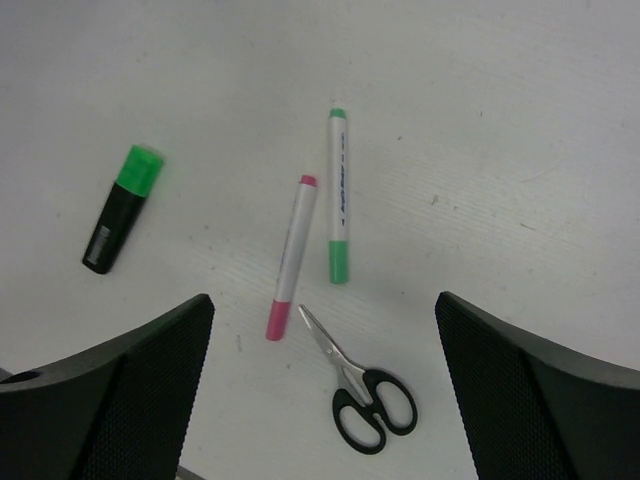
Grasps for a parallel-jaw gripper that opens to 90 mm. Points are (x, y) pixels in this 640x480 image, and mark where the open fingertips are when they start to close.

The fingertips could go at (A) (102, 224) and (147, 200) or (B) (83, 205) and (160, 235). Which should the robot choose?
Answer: B

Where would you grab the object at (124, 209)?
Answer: [[103, 198], [146, 226]]

